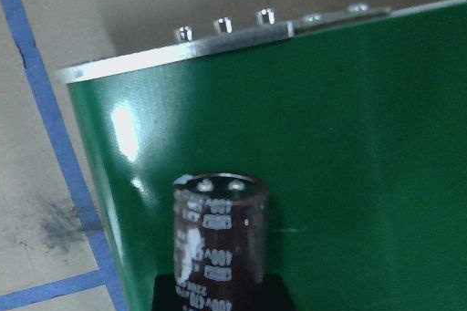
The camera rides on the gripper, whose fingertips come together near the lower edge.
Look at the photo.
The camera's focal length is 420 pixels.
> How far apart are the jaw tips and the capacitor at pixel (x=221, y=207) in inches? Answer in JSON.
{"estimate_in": 2.1}
